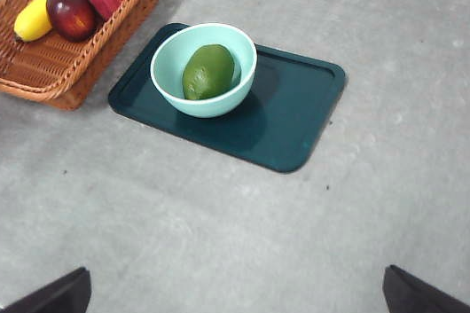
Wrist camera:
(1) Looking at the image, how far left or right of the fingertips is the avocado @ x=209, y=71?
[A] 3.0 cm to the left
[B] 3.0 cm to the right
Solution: [A]
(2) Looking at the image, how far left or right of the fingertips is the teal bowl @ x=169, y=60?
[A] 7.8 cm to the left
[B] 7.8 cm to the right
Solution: [A]
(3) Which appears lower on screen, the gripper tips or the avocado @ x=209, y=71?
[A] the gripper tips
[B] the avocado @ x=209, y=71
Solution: [A]
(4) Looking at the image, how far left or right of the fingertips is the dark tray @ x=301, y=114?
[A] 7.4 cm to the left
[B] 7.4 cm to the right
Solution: [B]
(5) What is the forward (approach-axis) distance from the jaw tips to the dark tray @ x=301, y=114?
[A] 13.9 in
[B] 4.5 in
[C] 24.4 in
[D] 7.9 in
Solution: [A]
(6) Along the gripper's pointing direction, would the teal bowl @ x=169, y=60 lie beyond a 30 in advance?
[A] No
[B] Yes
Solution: [A]
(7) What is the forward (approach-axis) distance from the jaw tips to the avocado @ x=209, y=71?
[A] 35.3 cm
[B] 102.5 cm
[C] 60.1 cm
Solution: [A]
